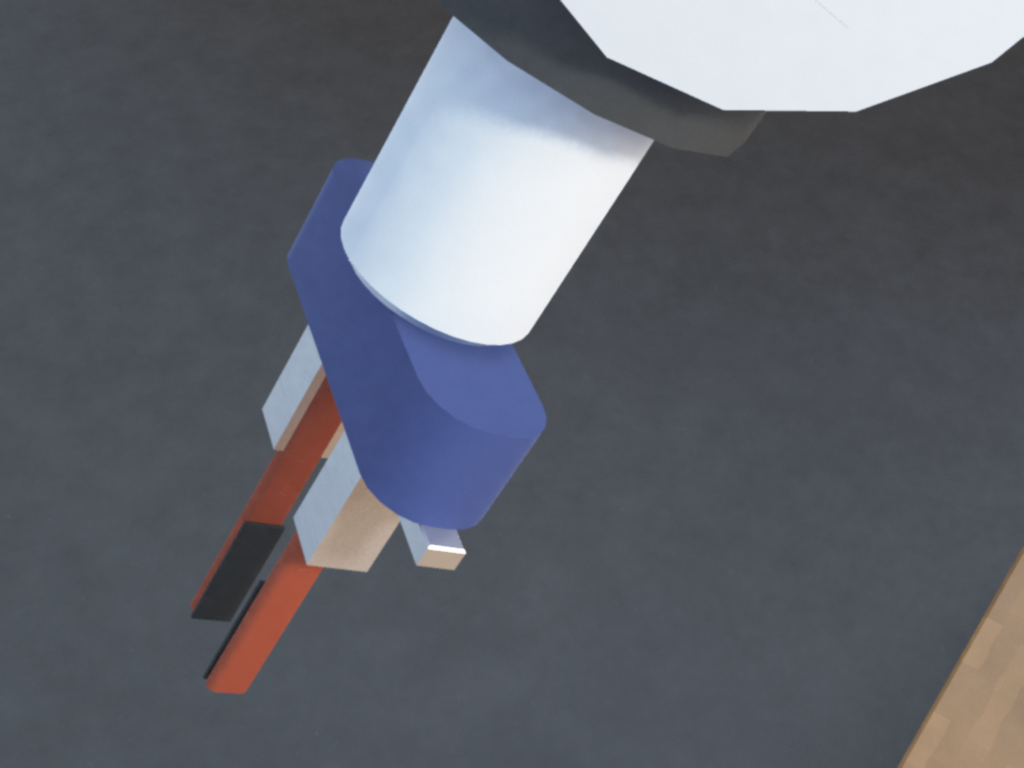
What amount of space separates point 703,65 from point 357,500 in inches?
4.88

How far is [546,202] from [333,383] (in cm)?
6.5

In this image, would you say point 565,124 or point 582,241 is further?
point 582,241

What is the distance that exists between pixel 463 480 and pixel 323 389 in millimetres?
66

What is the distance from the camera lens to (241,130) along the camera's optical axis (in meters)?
2.268

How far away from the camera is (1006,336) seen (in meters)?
1.932

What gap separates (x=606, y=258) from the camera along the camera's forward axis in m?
2.044

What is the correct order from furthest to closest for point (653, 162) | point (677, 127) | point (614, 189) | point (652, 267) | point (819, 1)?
point (653, 162)
point (652, 267)
point (614, 189)
point (677, 127)
point (819, 1)

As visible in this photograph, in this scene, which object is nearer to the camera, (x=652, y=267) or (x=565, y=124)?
(x=565, y=124)

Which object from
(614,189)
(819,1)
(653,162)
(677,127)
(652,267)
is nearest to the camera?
(819,1)

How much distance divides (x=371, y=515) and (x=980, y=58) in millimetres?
155

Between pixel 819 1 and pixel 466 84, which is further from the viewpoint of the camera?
pixel 466 84

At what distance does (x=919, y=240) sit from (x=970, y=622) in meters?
0.719

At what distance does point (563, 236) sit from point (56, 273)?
187.6 cm

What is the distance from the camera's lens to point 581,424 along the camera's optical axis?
5.901ft

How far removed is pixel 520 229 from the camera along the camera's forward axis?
0.258m

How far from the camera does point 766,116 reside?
231.9cm

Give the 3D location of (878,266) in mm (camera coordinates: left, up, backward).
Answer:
(-559, 179, -2039)

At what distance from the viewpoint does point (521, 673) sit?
5.001 feet

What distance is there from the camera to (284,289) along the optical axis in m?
1.983

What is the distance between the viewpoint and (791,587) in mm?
1614

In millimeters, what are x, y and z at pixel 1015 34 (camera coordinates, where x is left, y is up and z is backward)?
(-81, 56, -214)

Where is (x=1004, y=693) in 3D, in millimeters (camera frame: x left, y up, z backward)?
(-256, -161, -695)
